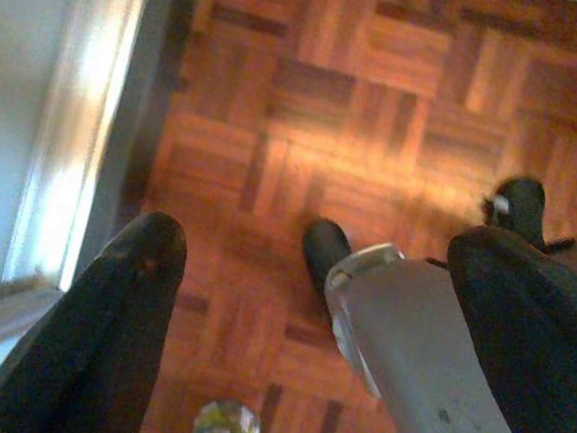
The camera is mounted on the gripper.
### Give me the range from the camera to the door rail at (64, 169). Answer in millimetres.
528 millimeters or so.

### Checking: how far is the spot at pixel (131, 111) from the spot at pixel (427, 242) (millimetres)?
My estimate is 469 millimeters.

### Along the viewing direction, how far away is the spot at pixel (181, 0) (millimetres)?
598 millimeters, roughly.

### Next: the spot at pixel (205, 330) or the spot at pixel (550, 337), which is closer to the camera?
the spot at pixel (550, 337)

